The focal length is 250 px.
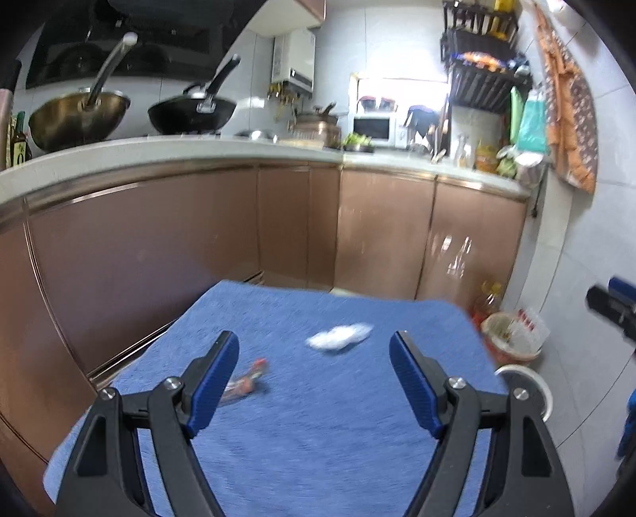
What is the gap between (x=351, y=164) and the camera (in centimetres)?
107.7

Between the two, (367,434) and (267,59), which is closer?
(367,434)

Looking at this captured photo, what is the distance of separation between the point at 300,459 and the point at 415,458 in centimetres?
13.1

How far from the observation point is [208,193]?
0.489 meters

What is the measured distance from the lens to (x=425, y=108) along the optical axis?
1051mm

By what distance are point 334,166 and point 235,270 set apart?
27.11 inches

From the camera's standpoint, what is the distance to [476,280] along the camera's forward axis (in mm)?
971

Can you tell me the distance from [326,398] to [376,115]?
1.670m

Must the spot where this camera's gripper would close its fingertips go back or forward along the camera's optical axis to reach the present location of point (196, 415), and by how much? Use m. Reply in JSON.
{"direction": "back", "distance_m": 0.069}

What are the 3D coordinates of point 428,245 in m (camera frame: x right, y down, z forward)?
(0.526, -0.104, 1.038)

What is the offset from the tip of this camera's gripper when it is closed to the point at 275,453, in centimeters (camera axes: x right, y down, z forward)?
(-4.3, 17.0, 8.1)

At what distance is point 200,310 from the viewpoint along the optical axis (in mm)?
458

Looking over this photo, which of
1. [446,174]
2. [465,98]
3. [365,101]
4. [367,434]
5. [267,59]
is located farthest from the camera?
[365,101]

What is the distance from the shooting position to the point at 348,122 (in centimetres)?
149.0

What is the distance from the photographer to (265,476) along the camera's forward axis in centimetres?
18.3

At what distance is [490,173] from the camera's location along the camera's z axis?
1.118 metres

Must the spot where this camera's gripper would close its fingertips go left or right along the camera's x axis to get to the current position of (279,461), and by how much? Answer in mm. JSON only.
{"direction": "left", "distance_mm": 38}

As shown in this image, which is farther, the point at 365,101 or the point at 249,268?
the point at 365,101

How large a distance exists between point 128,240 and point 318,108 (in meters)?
1.437

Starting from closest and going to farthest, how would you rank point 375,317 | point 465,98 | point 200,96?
point 375,317 → point 200,96 → point 465,98

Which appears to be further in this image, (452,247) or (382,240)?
(382,240)

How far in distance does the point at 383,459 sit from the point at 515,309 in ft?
3.145

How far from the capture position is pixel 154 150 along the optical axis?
0.331 m

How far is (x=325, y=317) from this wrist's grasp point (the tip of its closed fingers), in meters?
0.333

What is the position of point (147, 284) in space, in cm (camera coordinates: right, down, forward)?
(-32.9, 3.1, 39.9)

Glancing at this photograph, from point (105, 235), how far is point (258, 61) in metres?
1.432

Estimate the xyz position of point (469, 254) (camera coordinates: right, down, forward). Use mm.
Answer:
(706, -63, 955)
